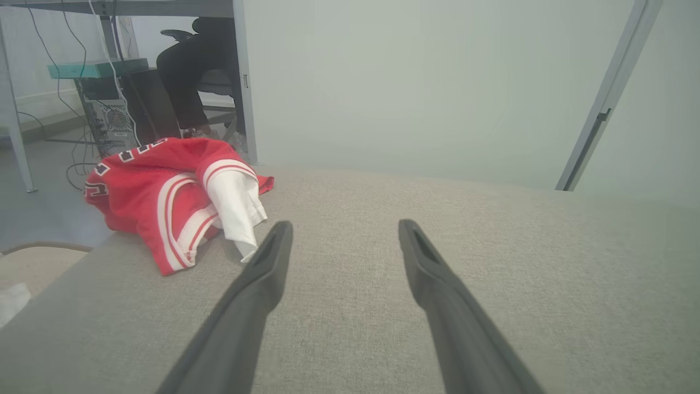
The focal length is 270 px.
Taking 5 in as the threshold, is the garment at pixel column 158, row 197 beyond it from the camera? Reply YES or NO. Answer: YES
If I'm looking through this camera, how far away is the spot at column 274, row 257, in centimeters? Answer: roughly 8.4 cm
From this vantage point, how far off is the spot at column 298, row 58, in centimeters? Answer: roughly 73.6 cm
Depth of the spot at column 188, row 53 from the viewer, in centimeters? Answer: roughly 133.9 cm
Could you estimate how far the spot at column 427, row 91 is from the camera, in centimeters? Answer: roughly 74.8 cm
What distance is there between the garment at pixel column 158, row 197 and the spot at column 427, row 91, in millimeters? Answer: roughly 702 mm
